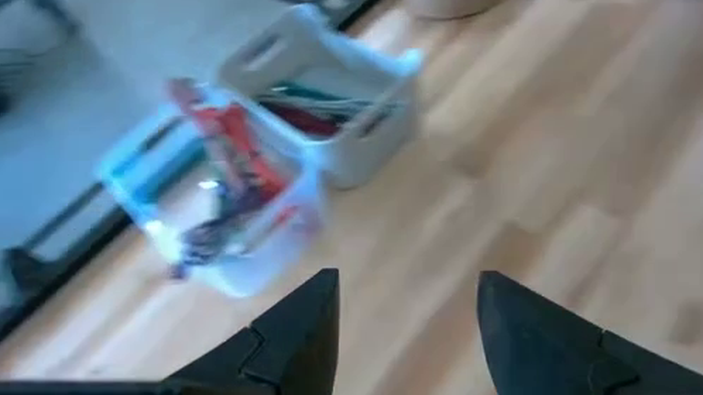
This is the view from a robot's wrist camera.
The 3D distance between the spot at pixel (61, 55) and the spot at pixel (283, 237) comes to 274 centimetres.
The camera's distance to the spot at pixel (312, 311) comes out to 8 centimetres.
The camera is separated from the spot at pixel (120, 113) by 211 centimetres.
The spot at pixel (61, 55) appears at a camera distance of 254 centimetres.
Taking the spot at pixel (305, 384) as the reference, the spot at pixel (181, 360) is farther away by 33 centimetres.
